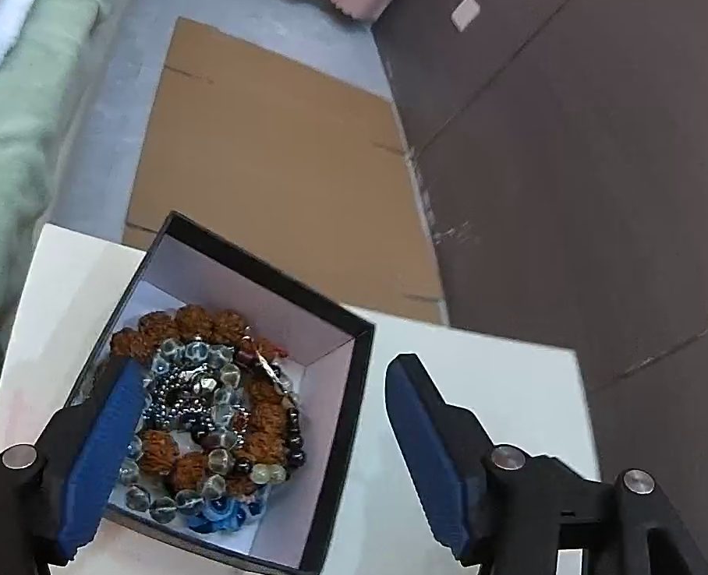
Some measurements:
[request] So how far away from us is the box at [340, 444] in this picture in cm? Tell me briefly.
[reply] Close to 18.8 centimetres.
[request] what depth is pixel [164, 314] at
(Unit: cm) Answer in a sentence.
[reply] That's 20.0 centimetres.
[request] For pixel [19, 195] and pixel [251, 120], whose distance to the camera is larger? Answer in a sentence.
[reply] It's pixel [251, 120].
